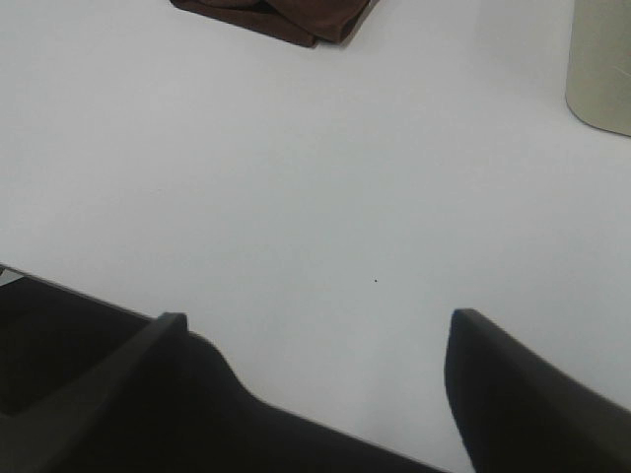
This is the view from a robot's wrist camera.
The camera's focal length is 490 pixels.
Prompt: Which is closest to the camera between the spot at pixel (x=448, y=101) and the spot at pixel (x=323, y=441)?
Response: spot at pixel (x=323, y=441)

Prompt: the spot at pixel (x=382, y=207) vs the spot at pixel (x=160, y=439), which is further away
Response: spot at pixel (x=382, y=207)

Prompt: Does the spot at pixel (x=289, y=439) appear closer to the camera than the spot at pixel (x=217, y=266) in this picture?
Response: Yes.

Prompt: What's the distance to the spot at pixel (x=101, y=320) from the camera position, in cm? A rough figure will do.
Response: 34

